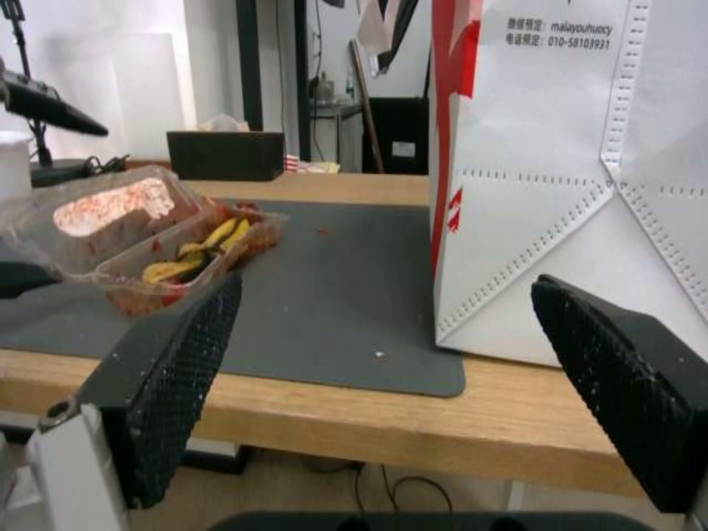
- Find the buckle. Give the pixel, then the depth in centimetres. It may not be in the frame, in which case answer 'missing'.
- missing
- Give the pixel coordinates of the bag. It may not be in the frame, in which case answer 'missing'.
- (561, 185)
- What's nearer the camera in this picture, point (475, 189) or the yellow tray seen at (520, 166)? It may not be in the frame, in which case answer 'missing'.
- missing
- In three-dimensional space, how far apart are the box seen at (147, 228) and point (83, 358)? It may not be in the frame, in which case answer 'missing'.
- Best guess: 15.6 centimeters.
